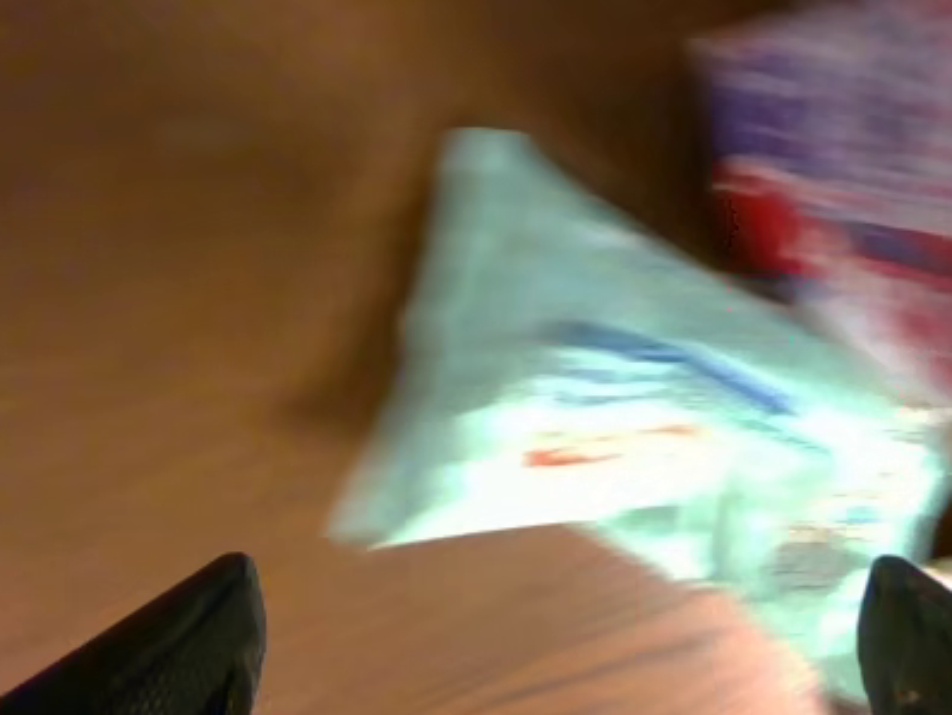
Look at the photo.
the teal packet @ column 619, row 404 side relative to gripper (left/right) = right
